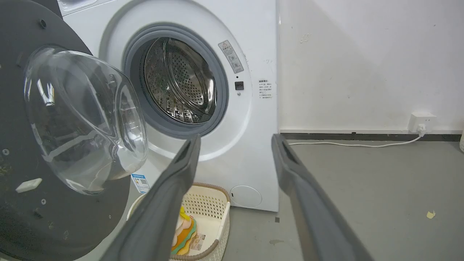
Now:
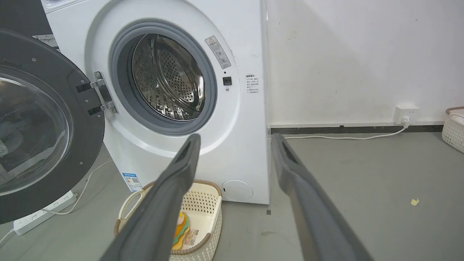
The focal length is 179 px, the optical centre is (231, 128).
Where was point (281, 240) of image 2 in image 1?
[289, 249]
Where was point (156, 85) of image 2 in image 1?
[167, 88]
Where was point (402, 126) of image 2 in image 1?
[417, 134]
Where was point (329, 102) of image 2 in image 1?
[341, 108]
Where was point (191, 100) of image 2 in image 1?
[201, 102]
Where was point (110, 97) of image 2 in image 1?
[124, 98]
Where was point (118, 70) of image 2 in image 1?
[131, 72]
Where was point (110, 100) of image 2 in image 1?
[124, 101]
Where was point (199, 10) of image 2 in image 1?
[214, 14]
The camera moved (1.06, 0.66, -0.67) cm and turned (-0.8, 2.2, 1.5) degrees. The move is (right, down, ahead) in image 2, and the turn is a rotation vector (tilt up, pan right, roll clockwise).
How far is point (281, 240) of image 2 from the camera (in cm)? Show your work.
Same point in image 1: (289, 249)
Lens distortion: small
Corrected for the turn = (289, 249) rotated by (0.8, -2.2, -1.5) degrees = (284, 243)
Parallax in x = 284 - 281 = 3 px, too small to triangulate
Estimated depth ≈ 56.1 cm
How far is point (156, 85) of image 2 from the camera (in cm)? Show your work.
Same point in image 1: (167, 88)
Lens distortion: small
Corrected for the turn = (167, 88) rotated by (0.8, -2.2, -1.5) degrees = (158, 87)
Parallax in x = 158 - 156 = 2 px, too small to triangulate
Estimated depth ≈ 75.0 cm
